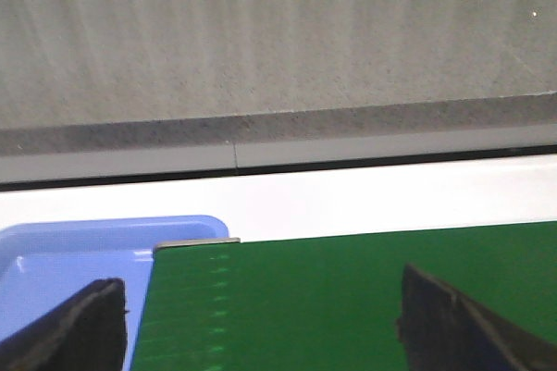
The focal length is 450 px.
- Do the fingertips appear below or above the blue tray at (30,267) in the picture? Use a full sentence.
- In the picture, the fingertips are below the blue tray at (30,267).
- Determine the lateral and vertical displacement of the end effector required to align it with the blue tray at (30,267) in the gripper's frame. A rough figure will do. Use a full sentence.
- To center the blue tray at (30,267) on the tool axis, the gripper moves 24 centimeters to the left and 16 centimeters down.
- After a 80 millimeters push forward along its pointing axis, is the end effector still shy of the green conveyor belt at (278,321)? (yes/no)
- yes
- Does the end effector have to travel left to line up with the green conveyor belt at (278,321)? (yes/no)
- no
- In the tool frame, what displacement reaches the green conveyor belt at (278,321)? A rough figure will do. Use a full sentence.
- The hand-frame displacement from the fingertips to the green conveyor belt at (278,321) is 2 centimeters to the right, 13 centimeters down and 19 centimeters forward.
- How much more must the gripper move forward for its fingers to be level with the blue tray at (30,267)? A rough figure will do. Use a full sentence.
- Along the tool axis, the blue tray at (30,267) sits beyond the tool tip by 33 centimeters.
